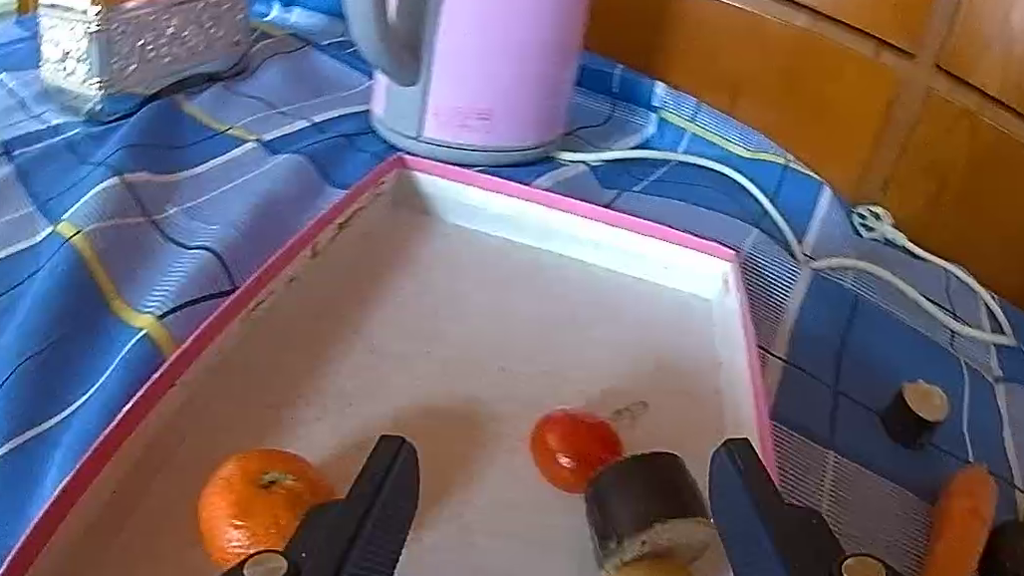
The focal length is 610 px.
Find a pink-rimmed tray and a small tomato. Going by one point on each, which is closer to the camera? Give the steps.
Pink-rimmed tray: pixel (568, 215), depth: about 31.4 cm
Small tomato: pixel (575, 449), depth: about 18.7 cm
Compare the depths: 18.7 < 31.4
Answer: small tomato
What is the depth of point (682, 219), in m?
0.39
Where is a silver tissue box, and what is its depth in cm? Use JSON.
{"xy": [144, 36], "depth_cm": 35.2}
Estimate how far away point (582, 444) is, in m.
0.19
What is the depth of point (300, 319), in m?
0.23
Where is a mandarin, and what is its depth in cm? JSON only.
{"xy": [254, 504], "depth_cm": 12.7}
